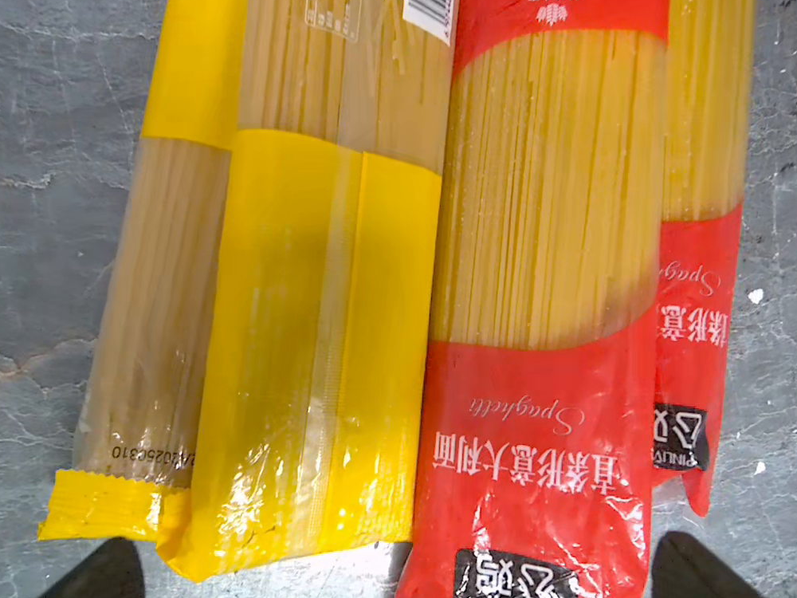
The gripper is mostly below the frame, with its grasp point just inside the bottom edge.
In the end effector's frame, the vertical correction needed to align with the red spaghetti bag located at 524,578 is 7.5 cm down.
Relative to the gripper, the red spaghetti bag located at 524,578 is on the right.
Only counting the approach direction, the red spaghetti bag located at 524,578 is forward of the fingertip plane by 5.3 cm.
